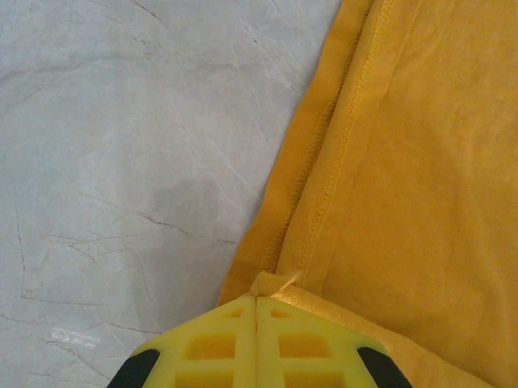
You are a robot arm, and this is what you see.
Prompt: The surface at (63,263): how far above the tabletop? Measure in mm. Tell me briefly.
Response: Relative to the tabletop, the height of the surface at (63,263) is 0 millimetres.

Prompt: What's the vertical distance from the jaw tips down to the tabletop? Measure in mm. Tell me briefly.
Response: The fingertips are 69 millimetres off the tabletop.

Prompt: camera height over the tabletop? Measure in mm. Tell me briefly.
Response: The camera is 161 millimetres above the tabletop.

